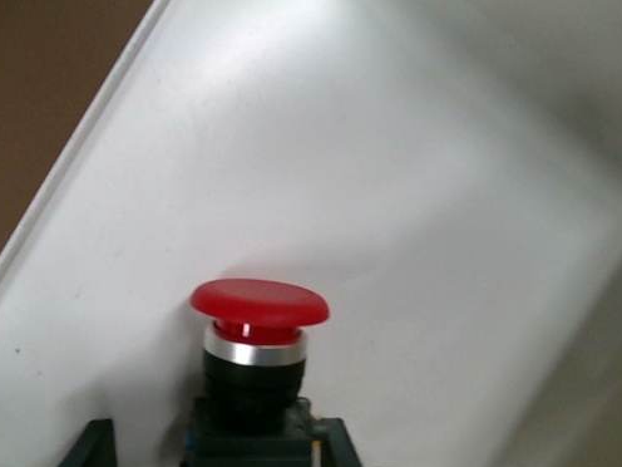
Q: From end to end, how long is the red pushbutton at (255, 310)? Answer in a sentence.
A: I'd say 3.5 cm.
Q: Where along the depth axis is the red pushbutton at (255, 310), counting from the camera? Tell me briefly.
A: 13.0 cm from the camera.
